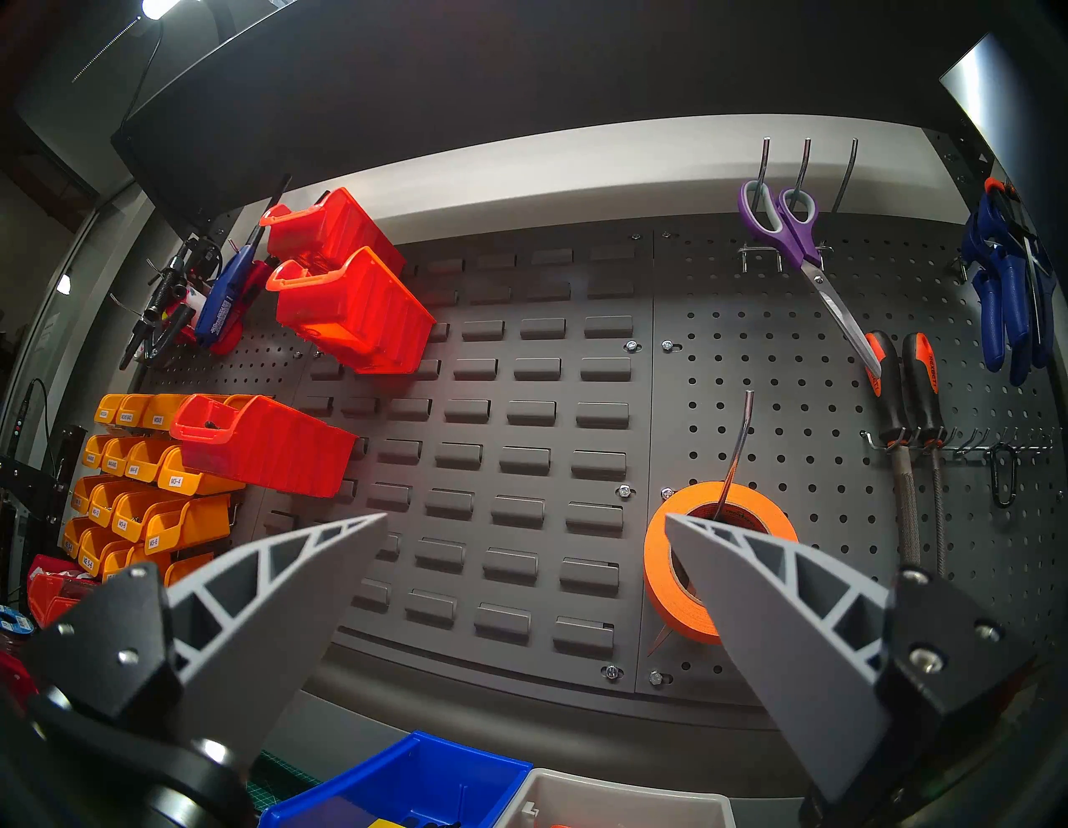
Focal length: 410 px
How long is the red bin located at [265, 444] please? Measured along its longest side, the red bin located at [265, 444] is about 177 millimetres.
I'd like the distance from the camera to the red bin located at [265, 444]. Along the camera's viewing axis, the red bin located at [265, 444] is 346 millimetres out.
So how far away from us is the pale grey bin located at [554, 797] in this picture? The pale grey bin located at [554, 797] lies at roughly 258 millimetres from the camera.
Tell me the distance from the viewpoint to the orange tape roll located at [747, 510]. The depth at the orange tape roll located at [747, 510] is 296 millimetres.
